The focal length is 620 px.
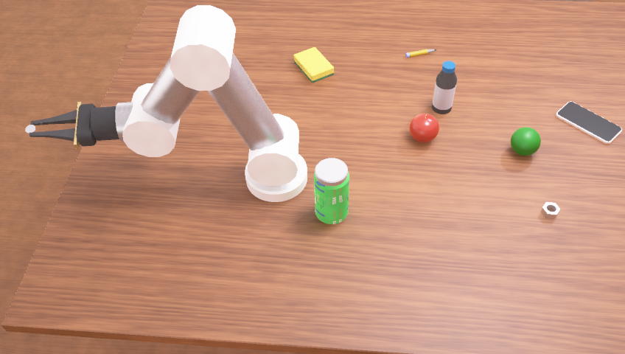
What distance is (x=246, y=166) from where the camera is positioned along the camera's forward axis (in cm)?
141.8

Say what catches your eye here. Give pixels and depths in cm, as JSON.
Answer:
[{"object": "sponge", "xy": [313, 65], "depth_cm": 165.6}, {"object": "bottle", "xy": [444, 88], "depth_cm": 149.5}]

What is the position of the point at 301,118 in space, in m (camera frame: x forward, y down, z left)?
(1.563, -0.147, 0.029)

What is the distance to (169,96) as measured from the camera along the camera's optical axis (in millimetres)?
1204

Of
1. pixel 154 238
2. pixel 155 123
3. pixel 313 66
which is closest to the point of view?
pixel 155 123

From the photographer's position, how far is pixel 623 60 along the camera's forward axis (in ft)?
5.491

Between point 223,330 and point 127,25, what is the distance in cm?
229.8

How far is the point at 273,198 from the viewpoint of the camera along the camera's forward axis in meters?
1.374

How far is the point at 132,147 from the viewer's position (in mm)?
1305

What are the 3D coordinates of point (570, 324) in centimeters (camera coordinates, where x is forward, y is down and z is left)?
(117.7, 27.9, -49.0)

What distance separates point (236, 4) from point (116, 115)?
0.754 meters

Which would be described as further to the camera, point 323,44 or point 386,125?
point 323,44

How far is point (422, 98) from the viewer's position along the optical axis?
1.598 meters

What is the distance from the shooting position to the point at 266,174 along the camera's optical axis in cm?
133.2

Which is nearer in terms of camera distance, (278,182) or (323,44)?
(278,182)

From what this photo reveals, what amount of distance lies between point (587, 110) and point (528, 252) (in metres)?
0.476

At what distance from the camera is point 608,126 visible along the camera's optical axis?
1.503 metres

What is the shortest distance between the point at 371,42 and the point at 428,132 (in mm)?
424
